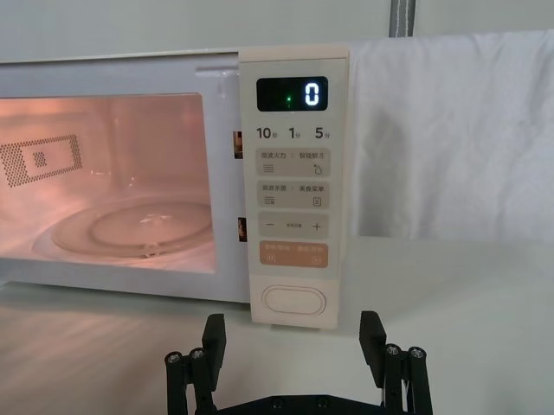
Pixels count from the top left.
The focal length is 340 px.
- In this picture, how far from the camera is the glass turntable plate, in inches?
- 17.8 inches
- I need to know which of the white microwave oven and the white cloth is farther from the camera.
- The white cloth
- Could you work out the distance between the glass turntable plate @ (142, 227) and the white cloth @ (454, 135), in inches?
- 20.1 inches
